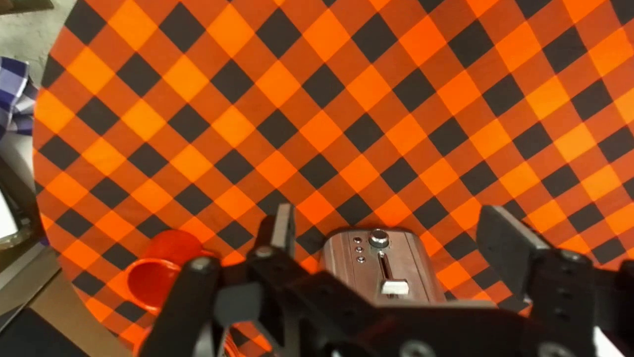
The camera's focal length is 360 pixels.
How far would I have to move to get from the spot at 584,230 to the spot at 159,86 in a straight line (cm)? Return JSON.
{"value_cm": 65}

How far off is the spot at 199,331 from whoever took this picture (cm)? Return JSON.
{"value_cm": 9}

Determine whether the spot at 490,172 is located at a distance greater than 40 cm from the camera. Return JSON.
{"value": true}

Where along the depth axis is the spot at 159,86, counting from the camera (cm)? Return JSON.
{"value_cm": 46}

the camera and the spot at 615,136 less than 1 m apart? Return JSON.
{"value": true}

